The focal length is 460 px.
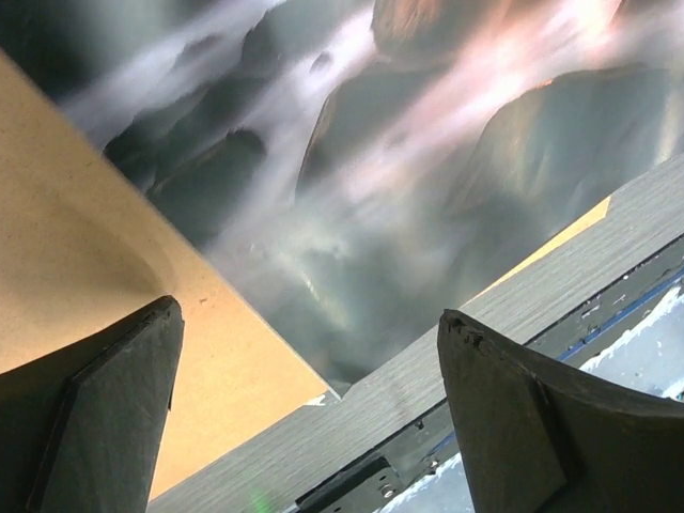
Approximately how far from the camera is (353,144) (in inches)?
6.15

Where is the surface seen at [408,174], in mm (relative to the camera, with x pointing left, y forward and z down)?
(-25, 177, -31)

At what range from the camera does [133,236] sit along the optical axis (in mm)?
136

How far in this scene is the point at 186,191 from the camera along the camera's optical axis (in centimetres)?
13.6

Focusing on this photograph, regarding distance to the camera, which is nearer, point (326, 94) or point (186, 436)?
point (326, 94)

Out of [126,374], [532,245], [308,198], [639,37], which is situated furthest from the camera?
[532,245]

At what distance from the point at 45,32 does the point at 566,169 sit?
0.218m

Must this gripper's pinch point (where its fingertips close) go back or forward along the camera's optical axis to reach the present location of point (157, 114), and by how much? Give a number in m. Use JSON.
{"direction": "back", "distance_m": 0.030}

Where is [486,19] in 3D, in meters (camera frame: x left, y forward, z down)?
(-0.047, 0.153, -0.078)

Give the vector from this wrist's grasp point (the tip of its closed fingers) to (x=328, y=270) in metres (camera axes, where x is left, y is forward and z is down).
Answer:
(-0.005, 0.039, -0.013)

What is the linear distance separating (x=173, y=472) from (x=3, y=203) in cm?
16.0

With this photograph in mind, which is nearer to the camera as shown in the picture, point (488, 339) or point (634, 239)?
point (488, 339)

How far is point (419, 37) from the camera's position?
144 mm

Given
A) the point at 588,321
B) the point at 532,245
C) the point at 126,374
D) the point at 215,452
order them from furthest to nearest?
1. the point at 588,321
2. the point at 532,245
3. the point at 215,452
4. the point at 126,374

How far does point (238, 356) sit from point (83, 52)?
0.416 feet

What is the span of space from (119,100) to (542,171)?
0.603 ft

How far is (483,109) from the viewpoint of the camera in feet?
0.580

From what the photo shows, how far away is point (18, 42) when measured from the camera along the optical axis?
0.096m

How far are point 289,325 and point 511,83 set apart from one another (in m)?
0.129

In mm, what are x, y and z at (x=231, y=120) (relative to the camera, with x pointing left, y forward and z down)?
(32, 130, -39)

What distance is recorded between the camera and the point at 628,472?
6.0 centimetres

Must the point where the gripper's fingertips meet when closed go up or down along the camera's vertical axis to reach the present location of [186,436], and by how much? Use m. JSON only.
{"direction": "down", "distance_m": 0.064}

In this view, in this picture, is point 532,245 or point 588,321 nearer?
point 532,245

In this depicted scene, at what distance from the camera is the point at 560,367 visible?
3.74 inches

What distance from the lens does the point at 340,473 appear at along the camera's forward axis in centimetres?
32.5

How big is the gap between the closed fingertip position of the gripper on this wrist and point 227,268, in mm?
36

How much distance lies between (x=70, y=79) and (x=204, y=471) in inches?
8.02
